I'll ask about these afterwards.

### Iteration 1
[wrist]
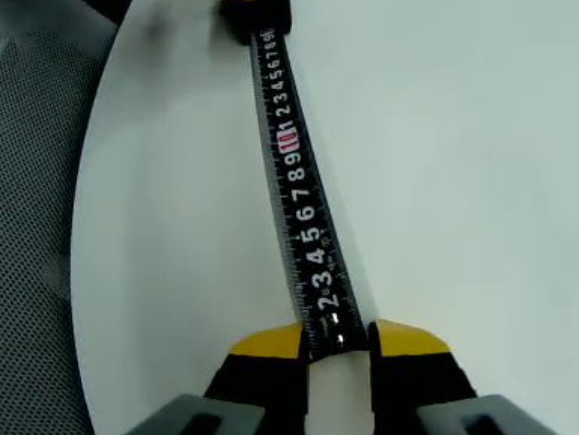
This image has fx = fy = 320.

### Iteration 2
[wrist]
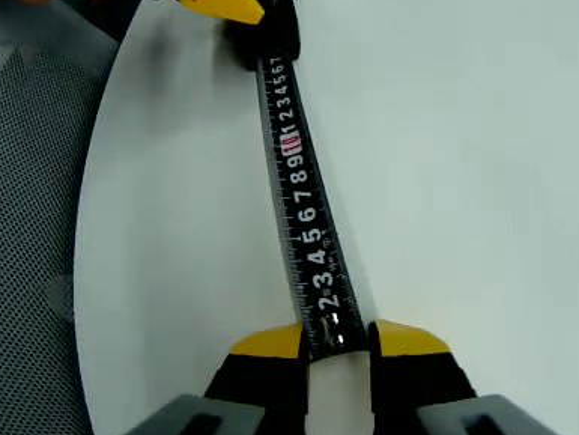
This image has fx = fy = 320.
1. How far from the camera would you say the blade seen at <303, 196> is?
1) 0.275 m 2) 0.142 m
2)
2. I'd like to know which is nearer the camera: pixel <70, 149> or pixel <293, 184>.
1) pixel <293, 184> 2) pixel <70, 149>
1)
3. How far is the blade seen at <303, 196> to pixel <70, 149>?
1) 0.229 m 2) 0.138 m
1)
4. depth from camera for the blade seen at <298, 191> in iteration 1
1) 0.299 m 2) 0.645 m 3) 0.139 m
3)
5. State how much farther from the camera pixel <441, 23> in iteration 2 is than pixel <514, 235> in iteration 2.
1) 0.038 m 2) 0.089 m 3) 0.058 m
3)
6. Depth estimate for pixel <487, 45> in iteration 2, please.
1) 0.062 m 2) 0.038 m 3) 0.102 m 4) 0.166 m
4)
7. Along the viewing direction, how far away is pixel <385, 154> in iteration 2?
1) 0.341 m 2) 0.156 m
2)
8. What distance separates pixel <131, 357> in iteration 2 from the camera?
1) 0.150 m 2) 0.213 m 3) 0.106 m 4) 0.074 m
1)
